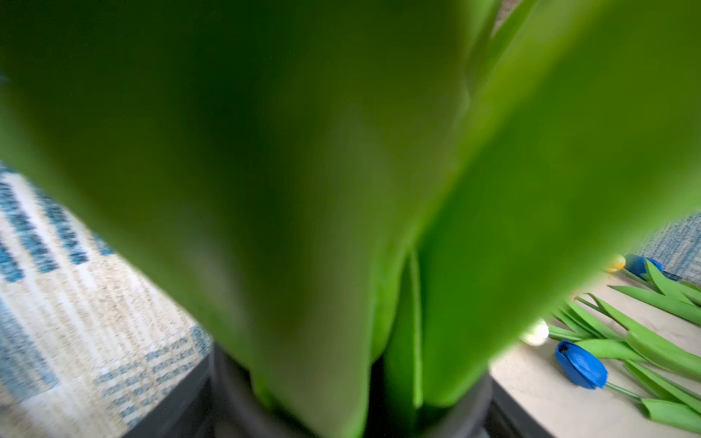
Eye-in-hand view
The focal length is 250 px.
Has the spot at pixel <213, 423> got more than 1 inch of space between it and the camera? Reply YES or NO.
YES
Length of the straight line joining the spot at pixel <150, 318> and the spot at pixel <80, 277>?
5.7 centimetres
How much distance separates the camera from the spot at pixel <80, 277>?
16.0 centimetres
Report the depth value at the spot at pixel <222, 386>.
6.3 centimetres
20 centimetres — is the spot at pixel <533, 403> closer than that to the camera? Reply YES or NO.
NO
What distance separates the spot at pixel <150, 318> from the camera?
19.5 centimetres
